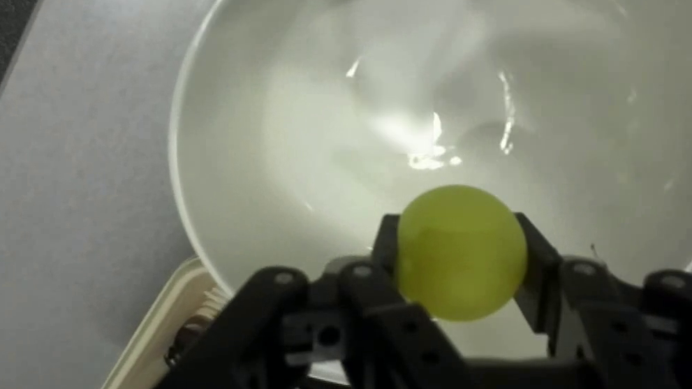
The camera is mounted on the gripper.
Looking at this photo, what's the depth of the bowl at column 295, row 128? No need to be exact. 209 mm.
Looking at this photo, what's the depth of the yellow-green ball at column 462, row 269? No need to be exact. 144 mm.
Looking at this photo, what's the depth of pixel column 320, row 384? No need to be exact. 300 mm.
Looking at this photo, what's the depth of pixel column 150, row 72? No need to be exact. 221 mm.
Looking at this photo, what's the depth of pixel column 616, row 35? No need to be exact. 171 mm.
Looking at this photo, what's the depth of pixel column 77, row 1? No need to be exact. 206 mm.
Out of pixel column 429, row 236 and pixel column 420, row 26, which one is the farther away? Pixel column 420, row 26.
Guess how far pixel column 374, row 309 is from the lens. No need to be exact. 105 mm.
